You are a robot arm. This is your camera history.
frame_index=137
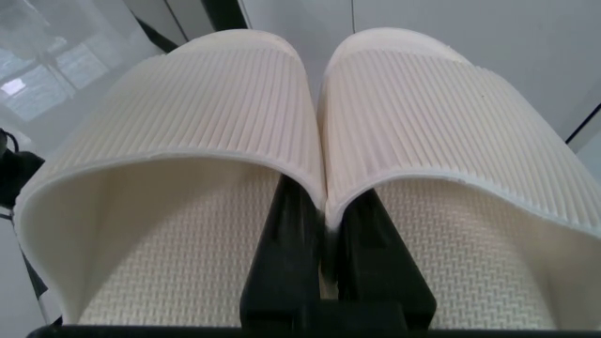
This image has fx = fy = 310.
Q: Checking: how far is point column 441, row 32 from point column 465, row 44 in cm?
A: Around 4 cm.
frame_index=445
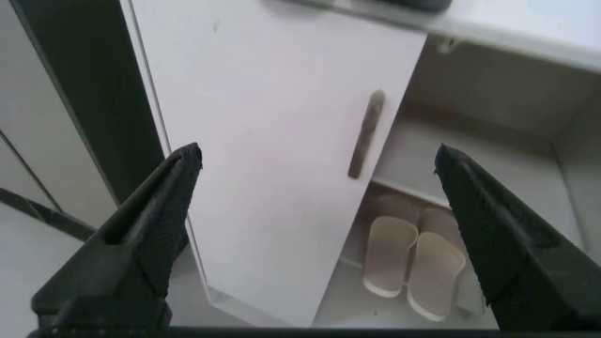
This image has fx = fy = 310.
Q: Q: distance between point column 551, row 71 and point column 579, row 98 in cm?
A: Around 6 cm.
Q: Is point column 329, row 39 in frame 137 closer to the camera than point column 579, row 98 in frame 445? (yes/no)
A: No.
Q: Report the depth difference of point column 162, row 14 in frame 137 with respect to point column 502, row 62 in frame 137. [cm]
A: Around 22 cm.
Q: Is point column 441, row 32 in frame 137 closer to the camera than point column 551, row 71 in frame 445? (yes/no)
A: No.
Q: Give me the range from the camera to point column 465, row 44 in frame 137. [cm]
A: Around 49 cm.
